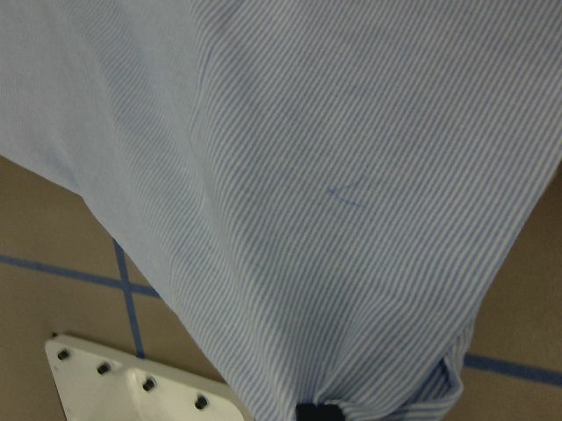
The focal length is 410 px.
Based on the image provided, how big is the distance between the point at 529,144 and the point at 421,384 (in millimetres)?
99

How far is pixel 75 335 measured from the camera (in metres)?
0.459

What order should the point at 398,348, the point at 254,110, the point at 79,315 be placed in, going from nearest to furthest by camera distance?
1. the point at 398,348
2. the point at 254,110
3. the point at 79,315

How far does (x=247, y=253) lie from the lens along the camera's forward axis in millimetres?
168

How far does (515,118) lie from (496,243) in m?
0.053

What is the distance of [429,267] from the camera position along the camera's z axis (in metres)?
0.148

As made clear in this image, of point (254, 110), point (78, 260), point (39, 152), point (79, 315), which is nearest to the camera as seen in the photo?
point (254, 110)

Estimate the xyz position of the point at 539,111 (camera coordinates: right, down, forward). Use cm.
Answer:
(10.1, -3.8, 15.9)

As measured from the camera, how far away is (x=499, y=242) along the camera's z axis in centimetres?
14.6

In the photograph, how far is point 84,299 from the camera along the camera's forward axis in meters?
0.431

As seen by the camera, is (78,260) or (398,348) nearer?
(398,348)

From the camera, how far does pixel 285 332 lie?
0.515 ft

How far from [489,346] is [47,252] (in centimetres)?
42.0

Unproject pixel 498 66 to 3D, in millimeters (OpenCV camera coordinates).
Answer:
(90, -60, 169)

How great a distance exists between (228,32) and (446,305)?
0.481 ft

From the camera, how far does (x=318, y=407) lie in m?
0.139

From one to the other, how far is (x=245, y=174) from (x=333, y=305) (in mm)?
65

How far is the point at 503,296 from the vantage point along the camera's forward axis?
233mm

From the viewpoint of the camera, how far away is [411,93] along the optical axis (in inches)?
6.83

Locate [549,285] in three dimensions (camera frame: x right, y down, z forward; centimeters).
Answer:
(14.5, 4.2, 22.0)

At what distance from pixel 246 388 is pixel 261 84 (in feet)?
0.428

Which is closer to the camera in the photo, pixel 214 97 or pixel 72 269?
pixel 214 97

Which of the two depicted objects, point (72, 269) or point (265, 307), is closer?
point (265, 307)
